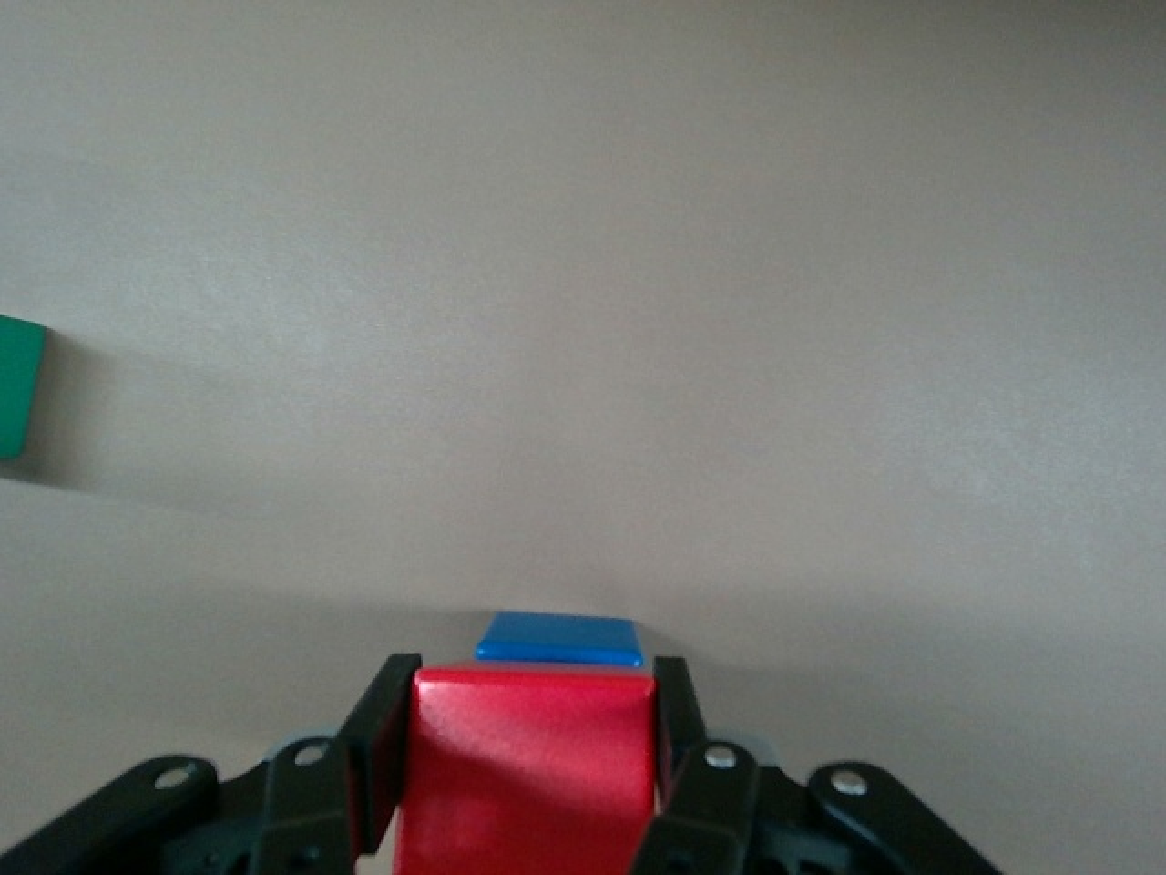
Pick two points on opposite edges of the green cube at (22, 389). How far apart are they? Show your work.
True size ≈ 4.6 cm
Edges: (22, 321), (22, 449)
Size in pixels = 449 − 321 = 128 px
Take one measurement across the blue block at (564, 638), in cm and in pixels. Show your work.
True size ≈ 4.7 cm
Edges: (486, 636), (638, 641)
Size in pixels = √((638 − 486)² + (641 − 636)²) = 152 px
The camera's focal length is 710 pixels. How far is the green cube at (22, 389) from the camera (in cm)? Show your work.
Depth = focal length × true size ÷ size in pixels = 710 × 4.6 ÷ 128 = 25.5 cm
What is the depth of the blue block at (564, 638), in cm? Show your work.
Depth = focal length × true size ÷ size in pixels = 710 × 4.7 ÷ 152 = 22.0 cm
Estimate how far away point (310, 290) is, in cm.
25.8
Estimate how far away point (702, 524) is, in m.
0.255
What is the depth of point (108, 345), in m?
0.257
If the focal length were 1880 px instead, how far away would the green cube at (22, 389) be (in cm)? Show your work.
Depth = focal length × true size ÷ size in pixels = 1880 × 4.6 ÷ 128 = 67.6 cm
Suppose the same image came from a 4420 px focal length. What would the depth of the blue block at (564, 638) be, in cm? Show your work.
Depth = focal length × true size ÷ size in pixels = 4420 × 4.7 ÷ 152 = 136.7 cm
